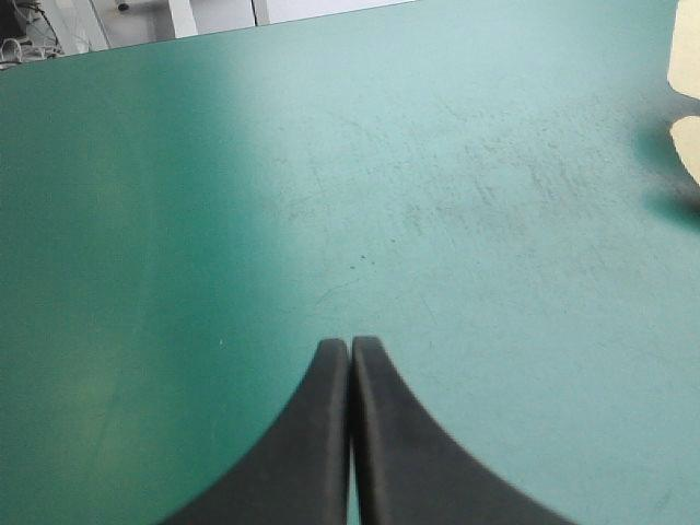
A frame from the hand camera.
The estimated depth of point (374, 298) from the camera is 40.5 cm.
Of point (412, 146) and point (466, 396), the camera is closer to point (466, 396).
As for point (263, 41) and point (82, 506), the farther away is point (263, 41).
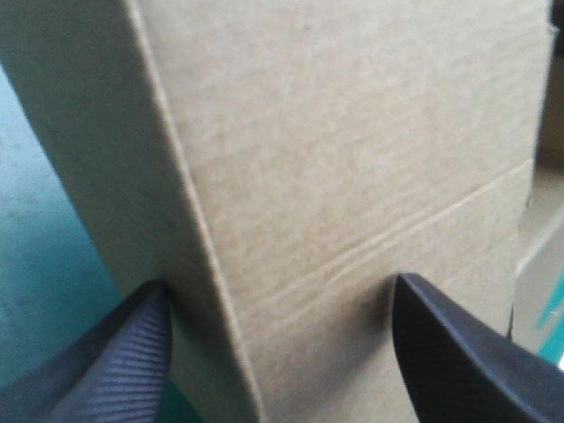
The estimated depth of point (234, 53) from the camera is 7.5 cm.
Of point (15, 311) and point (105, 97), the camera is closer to point (105, 97).
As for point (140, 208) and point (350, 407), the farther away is point (350, 407).
